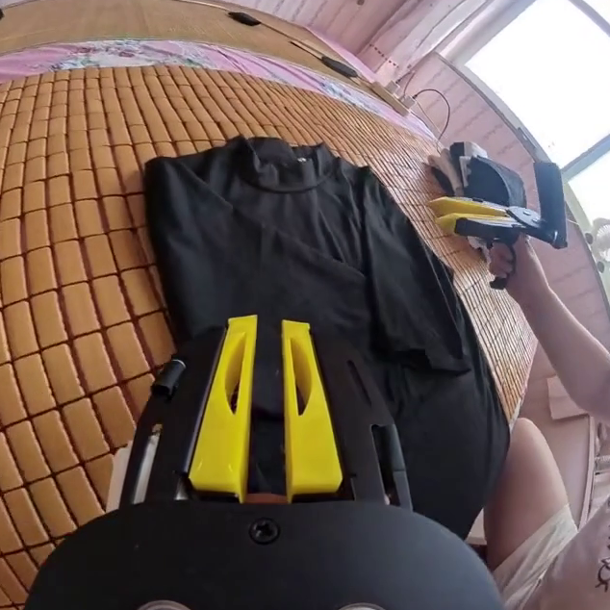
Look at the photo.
[request] Need the farther of point column 441, row 333 and point column 440, row 193 from the camera.
[reply] Point column 440, row 193
[request] Work out how far point column 446, row 176 is from the camera's viewpoint. In meters, please. A rough figure will do.
[reply] ~0.73 m
[request] If I'm looking through this camera, how far away is point column 429, row 290 in meters? A rough figure will do.
[reply] ~0.42 m
[request] Need depth of point column 259, row 443 from the camera. In meters, please. A rough figure will do.
[reply] ~0.19 m
